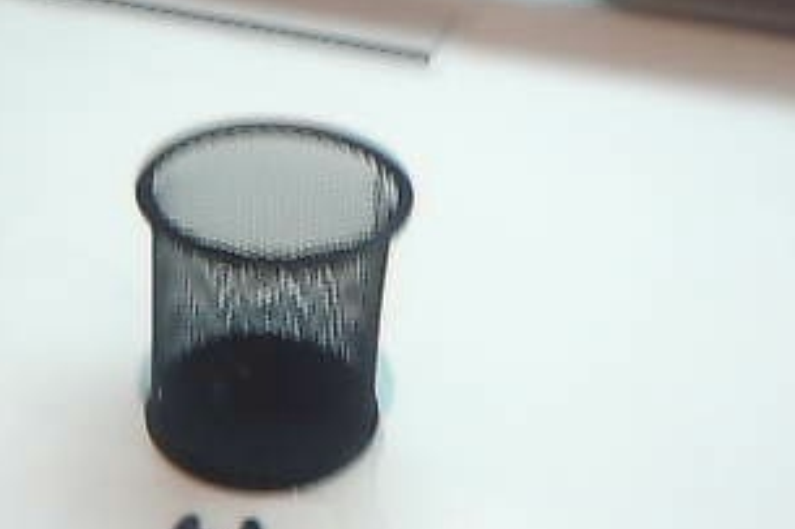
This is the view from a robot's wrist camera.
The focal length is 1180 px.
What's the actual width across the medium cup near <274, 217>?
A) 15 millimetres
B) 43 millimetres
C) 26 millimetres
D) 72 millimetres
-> D
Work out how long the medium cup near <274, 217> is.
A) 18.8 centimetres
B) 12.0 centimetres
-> B
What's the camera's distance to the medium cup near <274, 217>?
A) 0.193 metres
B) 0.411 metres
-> B
